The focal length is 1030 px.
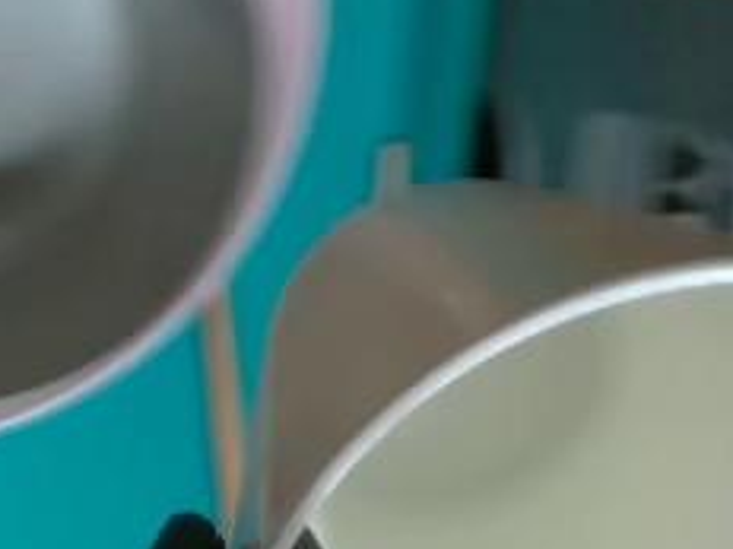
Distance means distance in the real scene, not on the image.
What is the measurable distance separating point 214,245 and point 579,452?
0.109 m

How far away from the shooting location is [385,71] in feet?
0.962

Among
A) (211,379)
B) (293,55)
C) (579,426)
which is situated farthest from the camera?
(211,379)

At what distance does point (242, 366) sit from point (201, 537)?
0.207 meters

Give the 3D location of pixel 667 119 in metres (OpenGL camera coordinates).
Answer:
(0.074, 0.039, -0.263)

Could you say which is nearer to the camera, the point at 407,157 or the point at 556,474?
the point at 556,474

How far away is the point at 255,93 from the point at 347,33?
0.192 ft

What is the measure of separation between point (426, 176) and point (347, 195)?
0.025 meters

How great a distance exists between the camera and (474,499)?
0.494 ft

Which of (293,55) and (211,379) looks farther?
(211,379)

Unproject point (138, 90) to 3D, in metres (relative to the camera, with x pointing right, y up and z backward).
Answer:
(-0.054, 0.043, -0.237)

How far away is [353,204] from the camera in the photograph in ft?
0.986

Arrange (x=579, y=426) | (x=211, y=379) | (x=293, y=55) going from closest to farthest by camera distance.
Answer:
1. (x=579, y=426)
2. (x=293, y=55)
3. (x=211, y=379)

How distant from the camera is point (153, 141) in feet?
0.776

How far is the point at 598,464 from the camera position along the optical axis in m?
0.150

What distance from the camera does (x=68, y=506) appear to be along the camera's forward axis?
0.904 ft

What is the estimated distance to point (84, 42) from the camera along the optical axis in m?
0.232

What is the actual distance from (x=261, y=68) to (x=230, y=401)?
0.342 ft

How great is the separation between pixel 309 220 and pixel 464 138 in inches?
2.06

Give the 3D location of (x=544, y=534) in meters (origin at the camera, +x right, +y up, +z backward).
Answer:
(0.024, -0.036, -0.150)

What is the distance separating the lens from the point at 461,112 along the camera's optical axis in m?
0.301

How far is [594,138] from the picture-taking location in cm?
28.0
